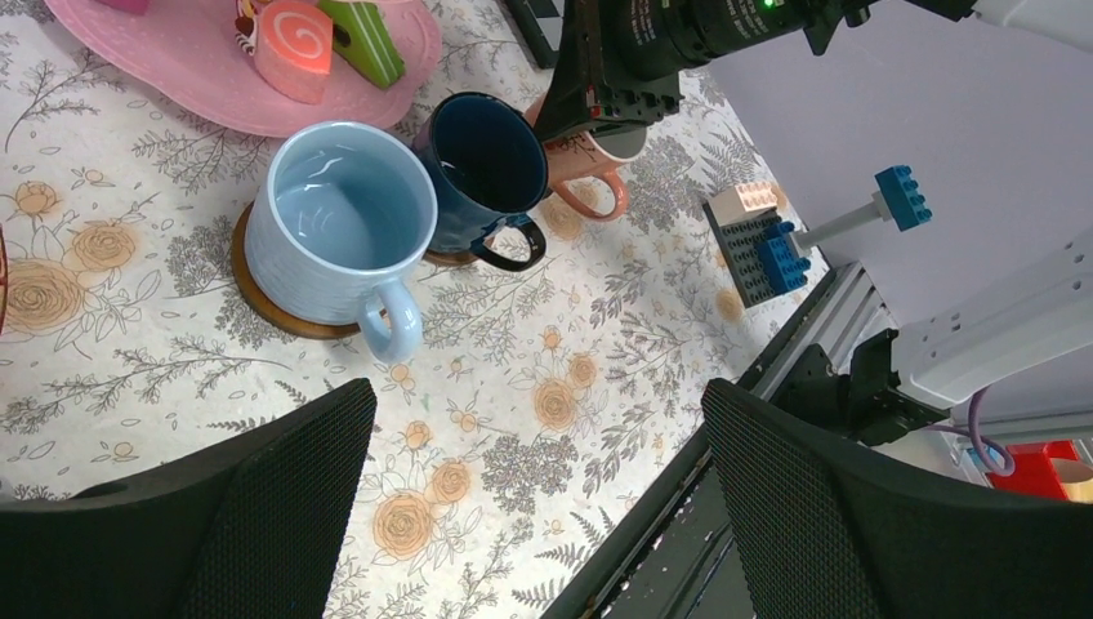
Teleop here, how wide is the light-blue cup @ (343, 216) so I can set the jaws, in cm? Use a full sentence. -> The width across the light-blue cup @ (343, 216) works out to 8.6 centimetres.
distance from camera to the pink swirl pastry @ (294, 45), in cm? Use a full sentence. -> The z-distance from the camera to the pink swirl pastry @ (294, 45) is 36.9 centimetres.
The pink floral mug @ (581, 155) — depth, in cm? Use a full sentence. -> Measured from the camera, the pink floral mug @ (581, 155) is 41.8 centimetres away.
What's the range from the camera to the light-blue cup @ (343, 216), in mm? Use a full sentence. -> Measured from the camera, the light-blue cup @ (343, 216) is 376 millimetres away.
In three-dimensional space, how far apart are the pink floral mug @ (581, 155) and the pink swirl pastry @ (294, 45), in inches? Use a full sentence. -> distance from the pink floral mug @ (581, 155) to the pink swirl pastry @ (294, 45) is roughly 8.3 inches
